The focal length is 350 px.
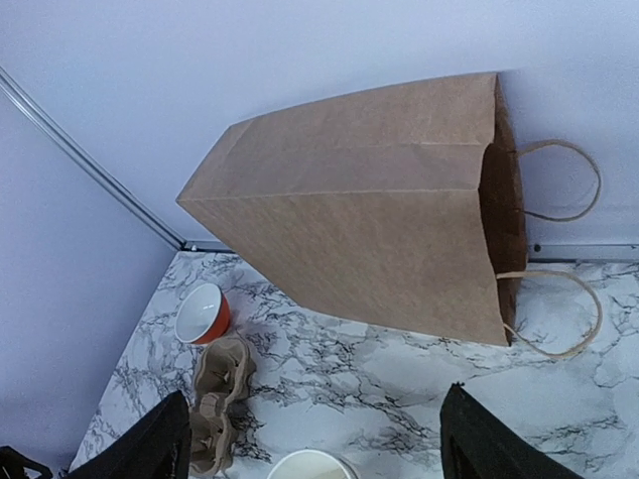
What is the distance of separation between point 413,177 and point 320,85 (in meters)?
0.19

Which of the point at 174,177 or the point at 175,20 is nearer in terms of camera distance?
the point at 175,20

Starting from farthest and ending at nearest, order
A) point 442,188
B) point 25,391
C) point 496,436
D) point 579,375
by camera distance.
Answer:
point 25,391
point 579,375
point 442,188
point 496,436

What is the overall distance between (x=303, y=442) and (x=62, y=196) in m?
0.75

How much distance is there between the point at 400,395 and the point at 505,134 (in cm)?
29.3

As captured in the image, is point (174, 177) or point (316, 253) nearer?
point (316, 253)

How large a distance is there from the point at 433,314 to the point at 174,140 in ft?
1.52

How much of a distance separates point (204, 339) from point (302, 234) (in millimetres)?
352

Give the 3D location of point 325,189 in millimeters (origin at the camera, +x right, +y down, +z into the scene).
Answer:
(4, -32, 223)

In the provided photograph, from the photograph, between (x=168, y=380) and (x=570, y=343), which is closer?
(x=570, y=343)

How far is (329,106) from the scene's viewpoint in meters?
0.30

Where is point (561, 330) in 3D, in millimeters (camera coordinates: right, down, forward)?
(260, 97, 303)

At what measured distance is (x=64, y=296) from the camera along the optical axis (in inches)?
26.33

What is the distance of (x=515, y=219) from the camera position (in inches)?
12.74

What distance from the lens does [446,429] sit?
8.9 cm

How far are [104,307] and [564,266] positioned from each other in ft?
3.07

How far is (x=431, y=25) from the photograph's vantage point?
0.757 ft

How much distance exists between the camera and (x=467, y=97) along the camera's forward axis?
8.21 inches

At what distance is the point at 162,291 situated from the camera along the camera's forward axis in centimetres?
79.2

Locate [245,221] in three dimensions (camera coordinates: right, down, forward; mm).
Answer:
(-69, -17, 318)

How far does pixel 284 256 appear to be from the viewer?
349mm

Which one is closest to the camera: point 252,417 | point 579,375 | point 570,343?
point 579,375

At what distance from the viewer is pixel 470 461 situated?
0.07 meters
